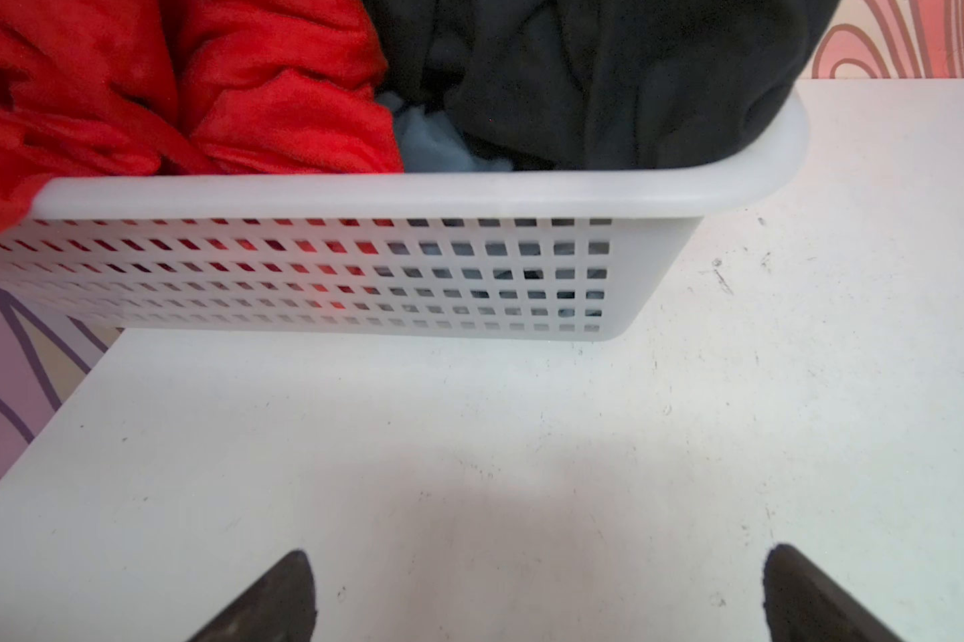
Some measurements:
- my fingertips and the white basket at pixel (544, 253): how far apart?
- 8.3 cm
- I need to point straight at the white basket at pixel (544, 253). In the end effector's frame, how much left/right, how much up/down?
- 0.6 cm to the right; 4.4 cm up
